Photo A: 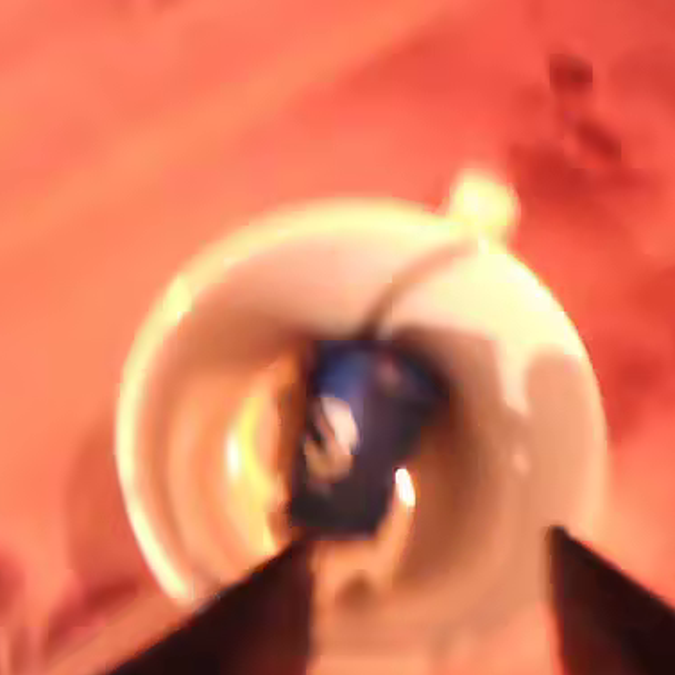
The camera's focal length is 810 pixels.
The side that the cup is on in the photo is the right.
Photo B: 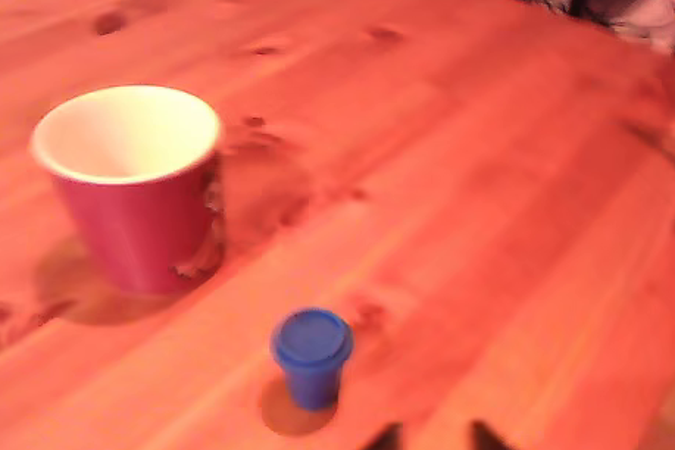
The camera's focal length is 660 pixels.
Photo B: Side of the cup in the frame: left.
